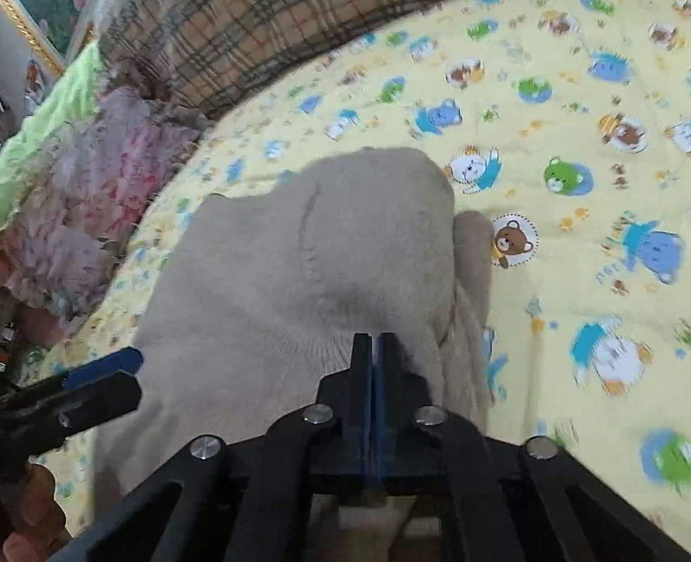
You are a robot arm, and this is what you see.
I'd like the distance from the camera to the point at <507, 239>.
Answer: 169 millimeters.
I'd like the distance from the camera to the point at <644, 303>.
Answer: 116 millimeters.
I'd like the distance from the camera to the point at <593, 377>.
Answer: 116 millimeters.
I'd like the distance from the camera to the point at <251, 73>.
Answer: 438 millimeters.
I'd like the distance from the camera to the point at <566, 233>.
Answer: 151 millimeters.
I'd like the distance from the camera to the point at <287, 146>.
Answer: 321 millimeters.
